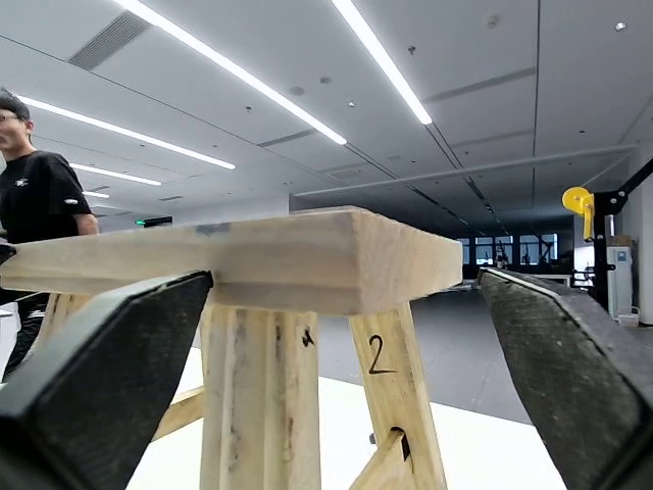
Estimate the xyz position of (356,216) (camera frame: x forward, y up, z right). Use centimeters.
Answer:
(8.2, 1.1, 0.5)

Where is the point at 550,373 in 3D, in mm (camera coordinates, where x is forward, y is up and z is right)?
(67, -25, 46)

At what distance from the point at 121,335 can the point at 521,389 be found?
0.093 m

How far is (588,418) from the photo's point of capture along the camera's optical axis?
0.058 m

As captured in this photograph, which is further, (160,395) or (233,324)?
(233,324)

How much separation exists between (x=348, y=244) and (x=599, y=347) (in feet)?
0.179

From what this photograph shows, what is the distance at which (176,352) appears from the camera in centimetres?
7.9

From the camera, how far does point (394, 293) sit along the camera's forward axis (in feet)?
0.325

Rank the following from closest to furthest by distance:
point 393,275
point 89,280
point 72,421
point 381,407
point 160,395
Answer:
point 72,421
point 160,395
point 393,275
point 89,280
point 381,407

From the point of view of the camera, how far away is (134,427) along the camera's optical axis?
6.3 cm

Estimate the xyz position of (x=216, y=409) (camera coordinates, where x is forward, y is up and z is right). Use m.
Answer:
(0.107, -0.052, -0.042)

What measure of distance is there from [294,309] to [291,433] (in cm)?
4.5

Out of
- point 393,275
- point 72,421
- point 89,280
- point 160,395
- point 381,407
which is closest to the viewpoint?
point 72,421

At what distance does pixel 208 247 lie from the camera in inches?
4.05

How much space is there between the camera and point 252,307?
0.319 ft

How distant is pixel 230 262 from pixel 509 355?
0.086 m

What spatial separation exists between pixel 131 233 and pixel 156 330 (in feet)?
0.241

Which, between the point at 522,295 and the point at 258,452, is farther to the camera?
the point at 258,452

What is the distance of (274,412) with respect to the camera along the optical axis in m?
0.102

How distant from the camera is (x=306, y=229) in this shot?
87 millimetres

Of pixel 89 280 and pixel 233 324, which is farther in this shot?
pixel 89 280

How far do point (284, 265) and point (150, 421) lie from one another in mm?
48

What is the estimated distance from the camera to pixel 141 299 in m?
0.066
